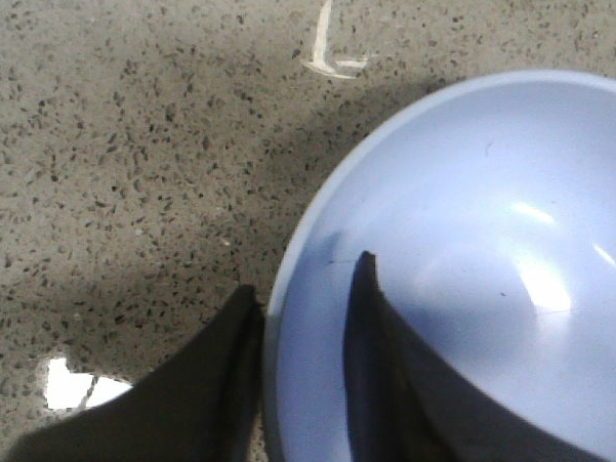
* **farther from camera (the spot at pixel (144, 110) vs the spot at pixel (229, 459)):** The spot at pixel (144, 110).
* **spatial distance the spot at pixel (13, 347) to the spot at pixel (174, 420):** 10.5 cm.
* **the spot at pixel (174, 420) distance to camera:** 6.8 cm.
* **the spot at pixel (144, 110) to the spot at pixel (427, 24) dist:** 10.0 cm.
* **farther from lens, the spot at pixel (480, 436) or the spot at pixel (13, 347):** The spot at pixel (13, 347).
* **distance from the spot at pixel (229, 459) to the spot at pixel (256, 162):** 9.7 cm.
